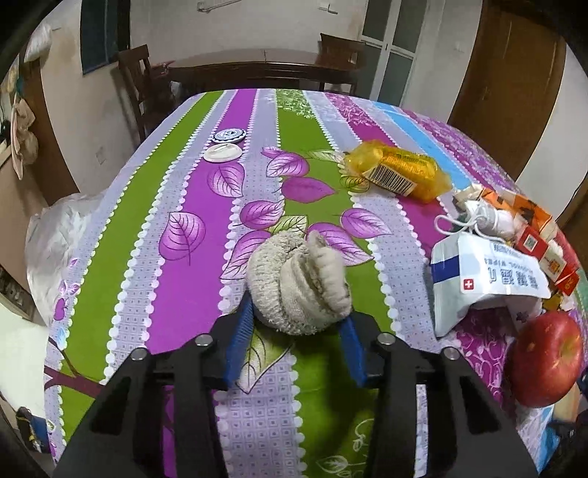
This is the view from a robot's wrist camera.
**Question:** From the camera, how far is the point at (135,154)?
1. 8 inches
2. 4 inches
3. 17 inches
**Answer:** 1

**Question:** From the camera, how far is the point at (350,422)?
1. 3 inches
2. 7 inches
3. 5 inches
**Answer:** 1

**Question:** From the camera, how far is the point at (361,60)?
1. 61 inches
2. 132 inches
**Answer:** 1

